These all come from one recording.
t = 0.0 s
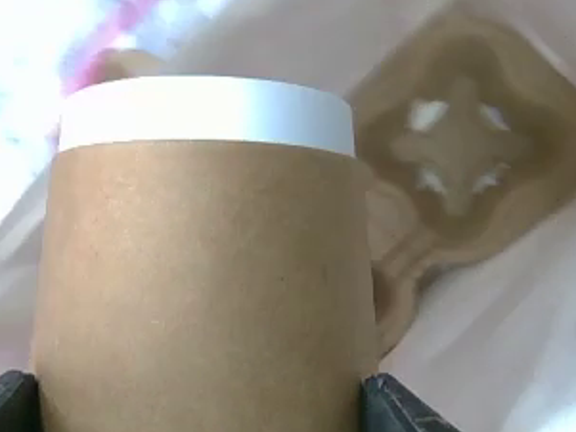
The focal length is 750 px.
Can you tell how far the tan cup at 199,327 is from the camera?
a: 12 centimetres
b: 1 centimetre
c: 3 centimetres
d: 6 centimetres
a
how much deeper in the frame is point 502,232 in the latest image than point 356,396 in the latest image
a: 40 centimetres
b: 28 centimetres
b
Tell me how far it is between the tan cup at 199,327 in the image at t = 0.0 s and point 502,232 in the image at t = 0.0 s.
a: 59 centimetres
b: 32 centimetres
b
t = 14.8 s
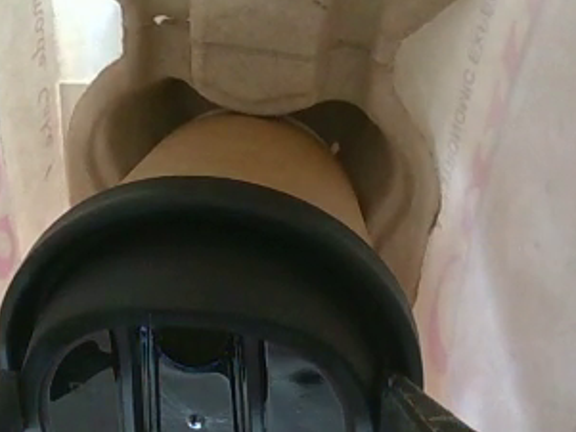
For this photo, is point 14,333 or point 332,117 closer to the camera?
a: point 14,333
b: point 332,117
a
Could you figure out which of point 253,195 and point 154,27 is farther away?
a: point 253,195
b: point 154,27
b
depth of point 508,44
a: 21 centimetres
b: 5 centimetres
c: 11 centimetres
a
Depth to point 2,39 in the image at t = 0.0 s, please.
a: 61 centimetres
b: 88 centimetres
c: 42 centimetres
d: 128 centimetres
a
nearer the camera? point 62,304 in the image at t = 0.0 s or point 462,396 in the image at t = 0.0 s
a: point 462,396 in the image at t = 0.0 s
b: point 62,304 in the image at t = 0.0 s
b
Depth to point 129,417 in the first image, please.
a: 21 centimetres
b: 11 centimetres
b
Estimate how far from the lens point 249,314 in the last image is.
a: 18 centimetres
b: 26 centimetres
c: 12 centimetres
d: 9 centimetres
c
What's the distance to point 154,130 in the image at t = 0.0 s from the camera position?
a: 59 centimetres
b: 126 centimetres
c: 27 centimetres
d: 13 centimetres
d
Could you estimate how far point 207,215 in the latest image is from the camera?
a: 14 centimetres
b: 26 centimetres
a
